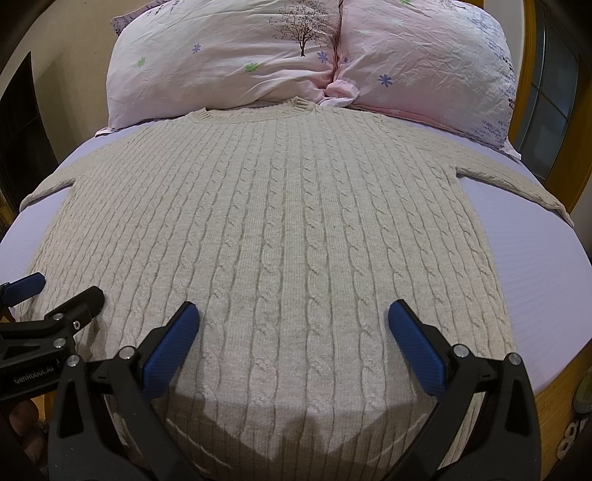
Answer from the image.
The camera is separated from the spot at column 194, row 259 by 14.1cm.
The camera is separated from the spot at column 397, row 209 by 16.8cm.
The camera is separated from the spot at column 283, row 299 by 12.4cm.
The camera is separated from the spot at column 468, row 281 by 12.5cm.
